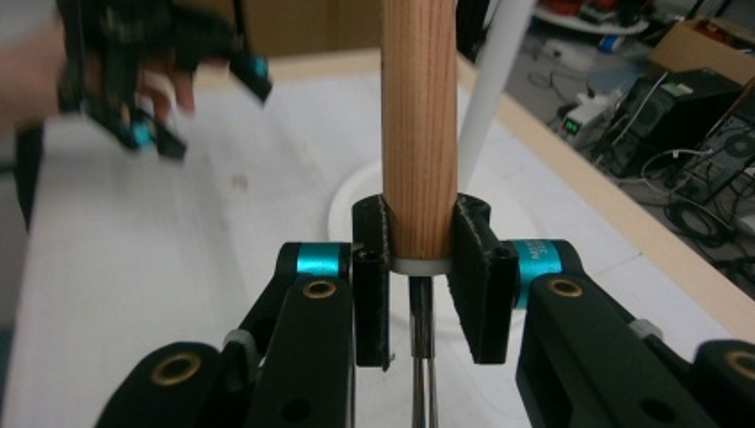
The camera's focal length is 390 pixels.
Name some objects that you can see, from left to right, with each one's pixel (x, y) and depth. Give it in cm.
black electronic device: [123, 34]; 25.2 cm
cardboard box: [278, 27]; 166.3 cm
white round plate: [510, 220]; 37.1 cm
white pole: [511, 18]; 21.3 cm
white power strip: [579, 123]; 150.5 cm
black electronic device: [672, 111]; 131.0 cm
cardboard box: [718, 45]; 187.7 cm
black electronic device: [730, 147]; 130.7 cm
white power strip: [743, 223]; 131.2 cm

